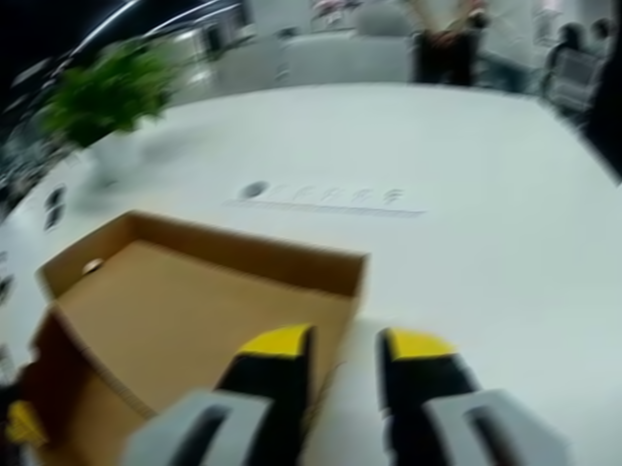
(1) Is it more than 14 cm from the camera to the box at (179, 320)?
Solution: Yes.
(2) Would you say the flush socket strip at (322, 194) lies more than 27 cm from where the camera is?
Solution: Yes.
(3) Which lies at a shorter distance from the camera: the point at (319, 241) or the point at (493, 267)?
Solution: The point at (493, 267).
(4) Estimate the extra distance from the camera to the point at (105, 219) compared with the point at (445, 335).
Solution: 24.5 cm.
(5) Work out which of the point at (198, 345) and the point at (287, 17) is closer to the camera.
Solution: The point at (198, 345).
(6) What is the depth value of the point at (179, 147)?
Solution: 63.7 cm.
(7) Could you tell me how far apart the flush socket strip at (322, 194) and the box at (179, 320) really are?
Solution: 25.7 cm.
